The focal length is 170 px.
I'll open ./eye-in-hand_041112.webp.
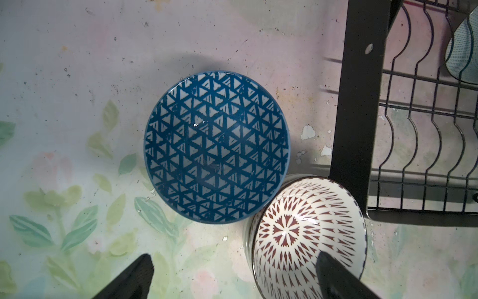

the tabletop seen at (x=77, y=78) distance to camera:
18.2 cm
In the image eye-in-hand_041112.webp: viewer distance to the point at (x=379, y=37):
15.9 cm
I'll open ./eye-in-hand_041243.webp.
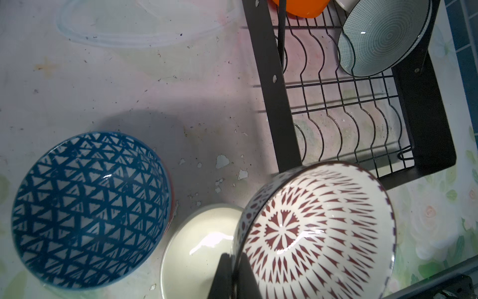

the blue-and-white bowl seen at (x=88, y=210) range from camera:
16.9 cm
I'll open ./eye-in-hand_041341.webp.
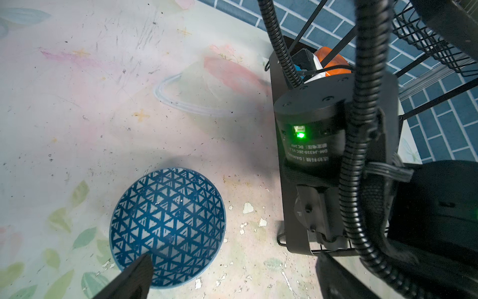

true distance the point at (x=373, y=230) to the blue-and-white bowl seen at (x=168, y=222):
21.4 cm
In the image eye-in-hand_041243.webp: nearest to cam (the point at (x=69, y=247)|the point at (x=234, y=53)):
the point at (x=69, y=247)
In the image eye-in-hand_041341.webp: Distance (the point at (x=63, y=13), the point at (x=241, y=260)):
48.6 cm
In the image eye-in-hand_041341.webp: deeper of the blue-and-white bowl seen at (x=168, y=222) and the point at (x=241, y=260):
the point at (x=241, y=260)
